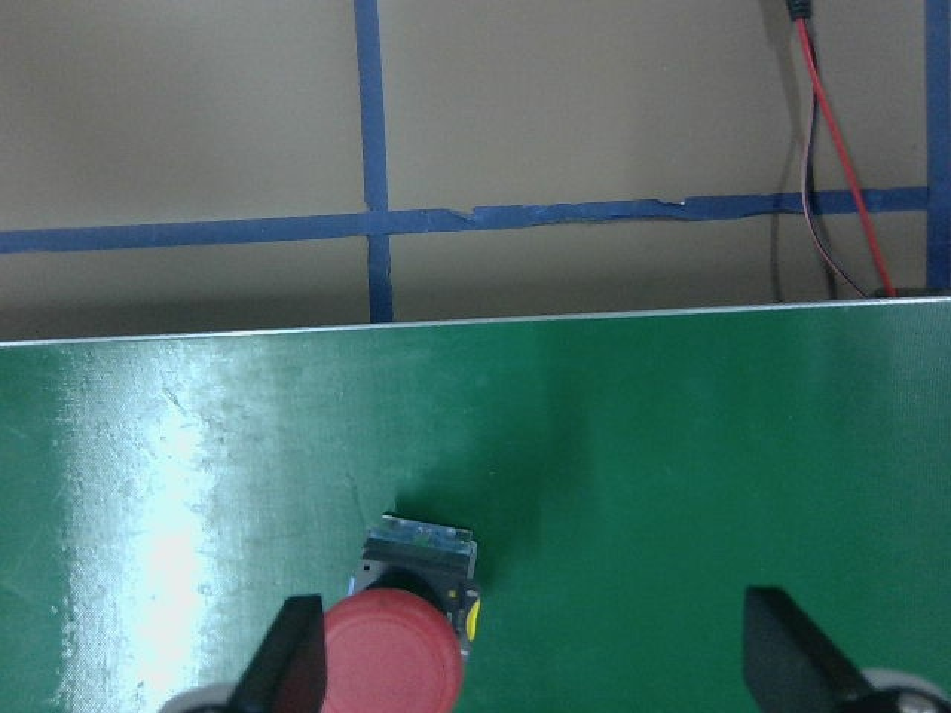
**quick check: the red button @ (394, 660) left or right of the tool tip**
left

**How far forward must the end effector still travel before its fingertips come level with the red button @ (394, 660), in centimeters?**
3.2

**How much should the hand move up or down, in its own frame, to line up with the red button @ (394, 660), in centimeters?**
3.2 down

